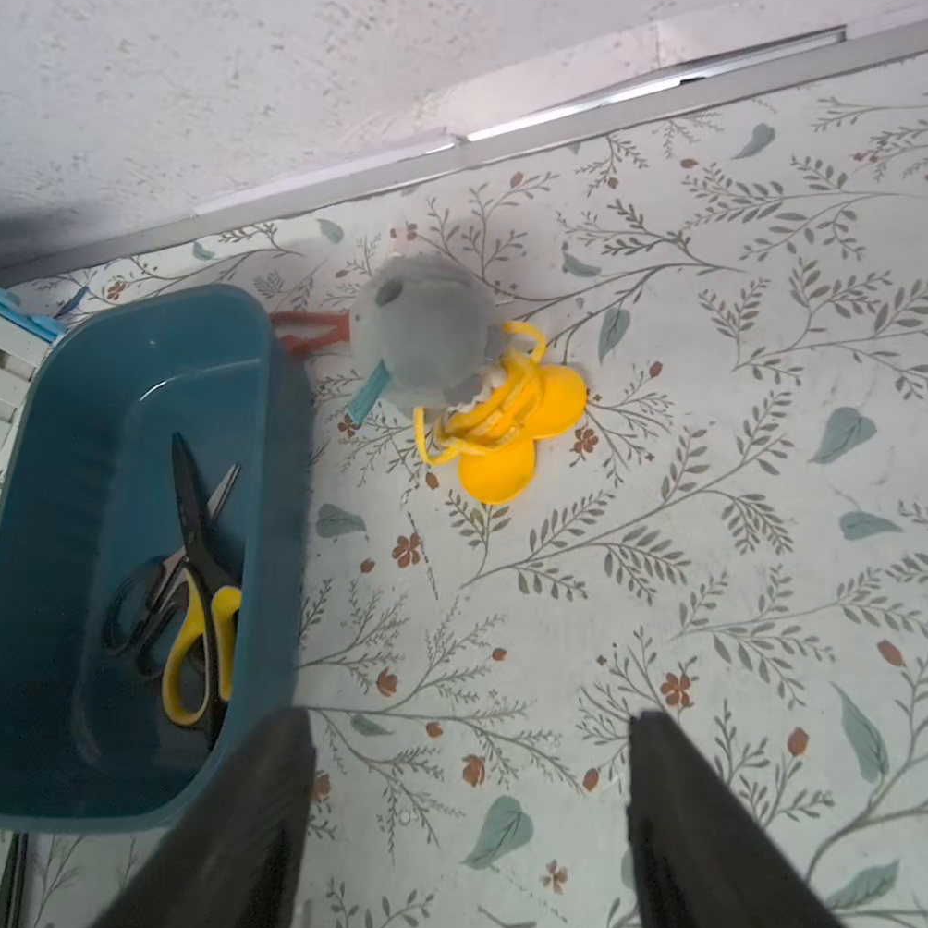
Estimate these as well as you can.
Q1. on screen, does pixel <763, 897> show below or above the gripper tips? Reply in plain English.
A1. In the image, pixel <763, 897> is below the gripper tips.

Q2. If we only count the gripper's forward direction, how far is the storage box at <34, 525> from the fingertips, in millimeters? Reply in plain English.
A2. In the gripper's forward direction, the gap from the tips to the storage box at <34, 525> measures 219 mm.

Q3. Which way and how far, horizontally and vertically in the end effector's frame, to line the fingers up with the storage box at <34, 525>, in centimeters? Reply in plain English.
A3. In gripper coordinates, pointing the fingers straight at the storage box at <34, 525> calls for a shift of 24.5 cm left and 13.0 cm down.

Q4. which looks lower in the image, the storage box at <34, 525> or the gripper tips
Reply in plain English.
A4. The gripper tips are lower in the image.

